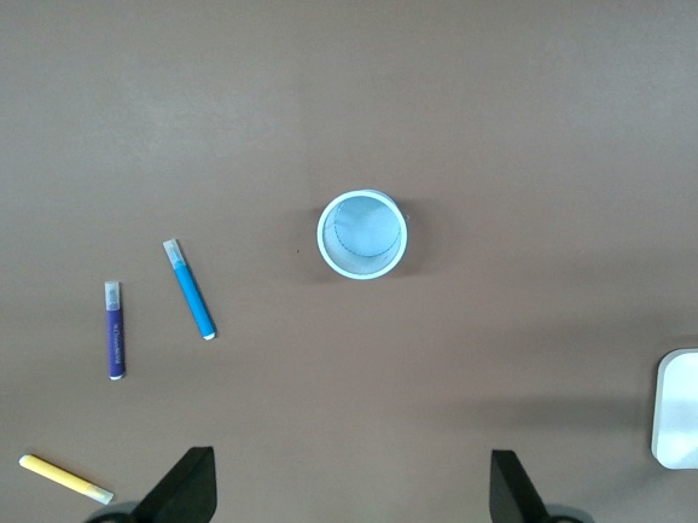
### Gripper aimed at the blue cup at pixel (362,234), within 5 cm?
no

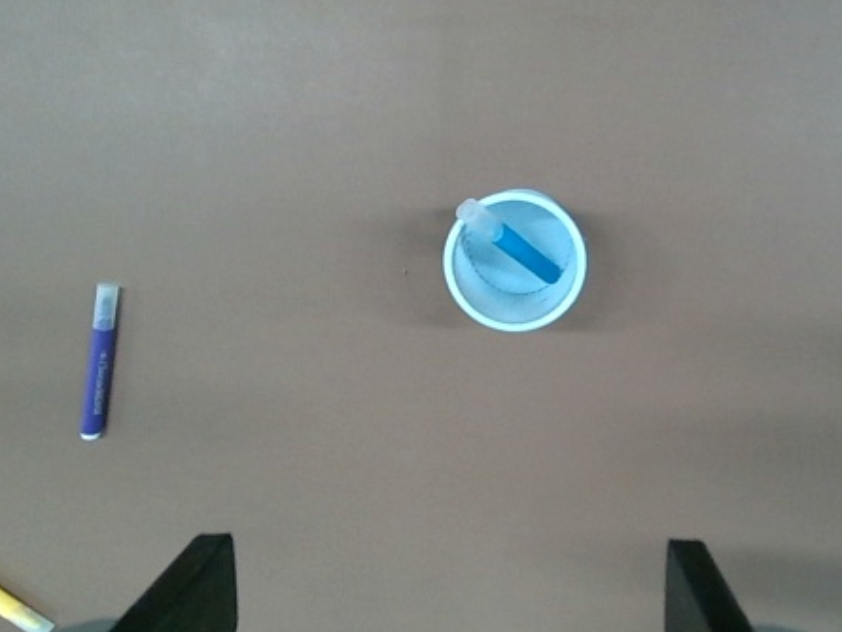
### Gripper aimed at the bright blue marker at pixel (519,250), within 3 cm?
no

